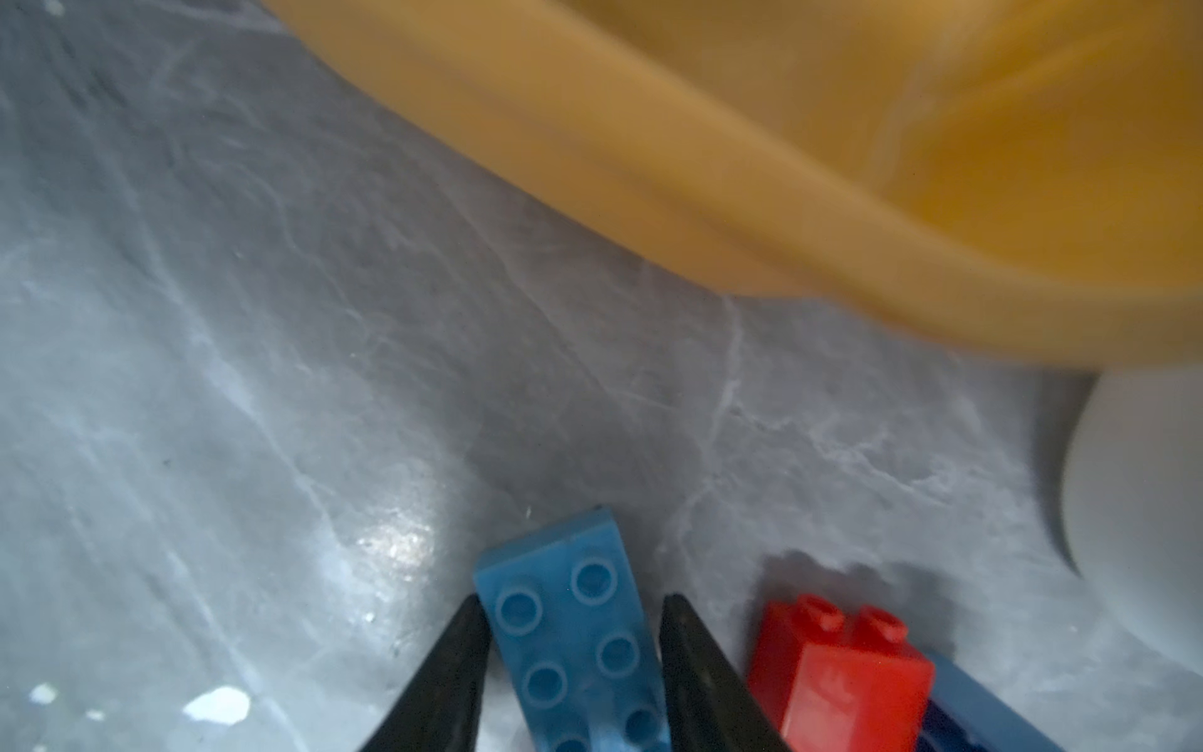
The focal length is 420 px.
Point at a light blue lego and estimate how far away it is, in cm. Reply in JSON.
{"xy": [557, 593], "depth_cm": 8.5}
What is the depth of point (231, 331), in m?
0.087
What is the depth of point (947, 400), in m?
0.101
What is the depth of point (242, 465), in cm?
8.9
